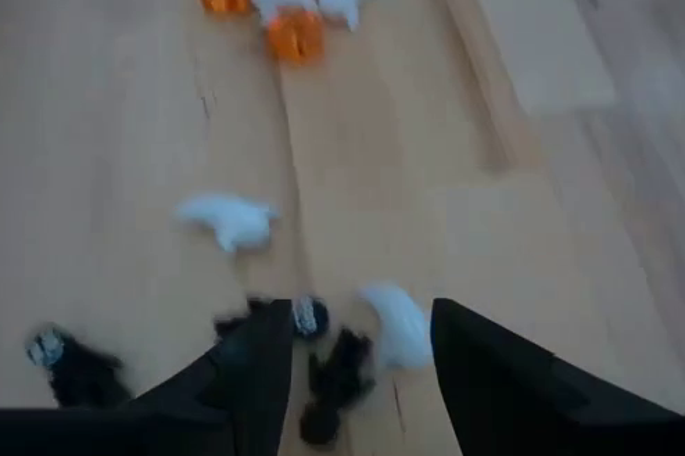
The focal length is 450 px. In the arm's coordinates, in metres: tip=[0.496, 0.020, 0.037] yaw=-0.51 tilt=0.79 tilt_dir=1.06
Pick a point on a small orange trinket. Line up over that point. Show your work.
Small orange trinket: at (296, 28)
Where the gripper would land: (352, 344)
Offset right in the picture ≈ -0.019 m
Offset up in the picture ≈ 0.129 m
Picture right, in the arm's axes = (cos(yaw), sin(yaw)) = (cos(-0.51), sin(-0.51)) = (0.873, -0.488)
Picture up, in the arm's axes = (-sin(yaw), cos(yaw)) = (0.488, 0.873)
Move = offset right × picture right + offset up × picture up = -0.019 × (0.873, -0.488) + 0.129 × (0.488, 0.873) = (0.046, 0.122) m
Target = tip + move = (0.496, 0.020) + (0.046, 0.122) = (0.542, 0.142) m
Distance to move = √(0.046² + 0.122²) = 0.130 m
Already lined up (within 0.02 m)? 0.130 ≥ 0.02, so no
